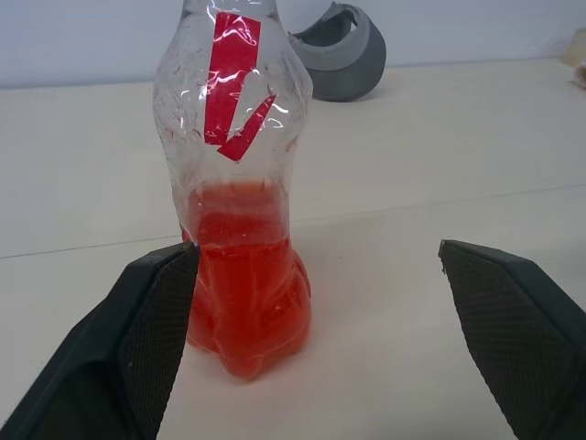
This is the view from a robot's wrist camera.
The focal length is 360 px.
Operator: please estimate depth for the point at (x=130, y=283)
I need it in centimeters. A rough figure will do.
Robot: approximately 7 centimeters
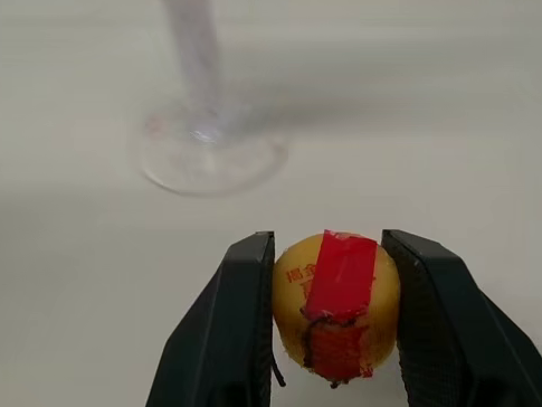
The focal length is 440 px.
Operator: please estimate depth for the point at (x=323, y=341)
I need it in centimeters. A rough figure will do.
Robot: approximately 8 centimeters
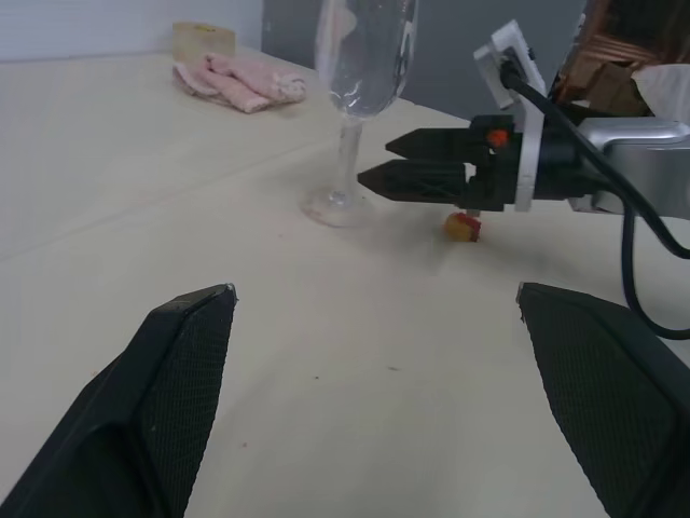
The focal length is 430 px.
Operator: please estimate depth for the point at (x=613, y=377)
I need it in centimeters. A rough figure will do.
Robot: approximately 7 centimeters
